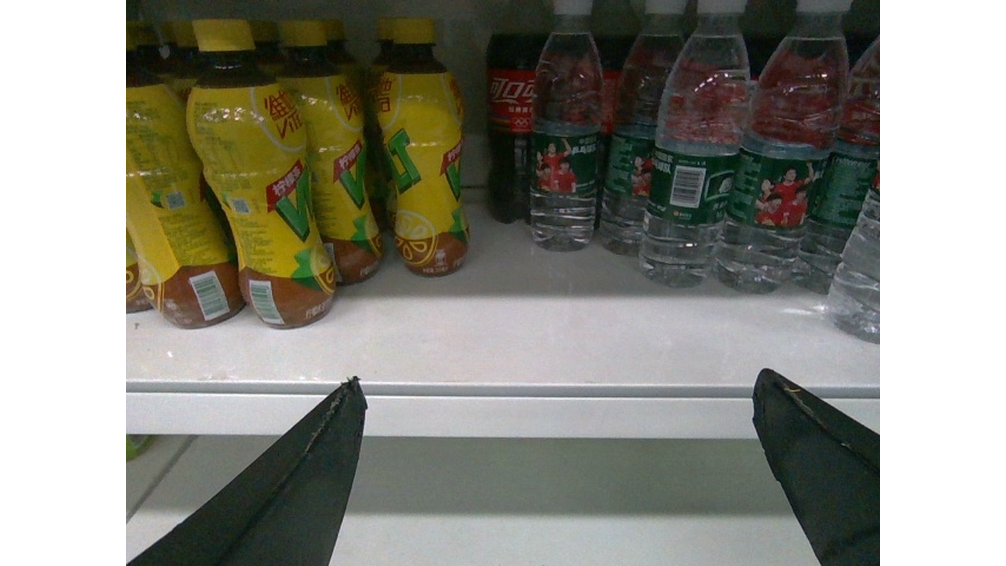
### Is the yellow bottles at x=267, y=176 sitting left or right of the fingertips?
Left

